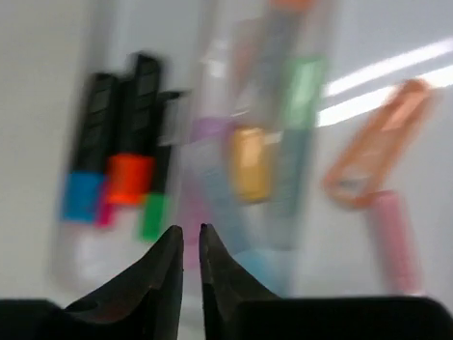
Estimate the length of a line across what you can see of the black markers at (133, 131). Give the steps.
True size ~ 10.4 cm
Endpoints: (126, 205), (142, 54)
Apparent size = sqrt((142 - 126)**2 + (205 - 54)**2) = 152 px
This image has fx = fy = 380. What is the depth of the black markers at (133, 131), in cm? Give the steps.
Depth = focal length * true size / apparent size = 380 * 10.4 / 152 = 26.0 cm
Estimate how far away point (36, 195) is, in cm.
30.1
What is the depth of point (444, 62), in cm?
22.2
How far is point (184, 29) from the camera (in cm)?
26.8
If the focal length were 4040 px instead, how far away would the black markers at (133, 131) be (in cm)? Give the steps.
Depth = focal length * true size / apparent size = 4040 * 10.4 / 152 = 276.4 cm
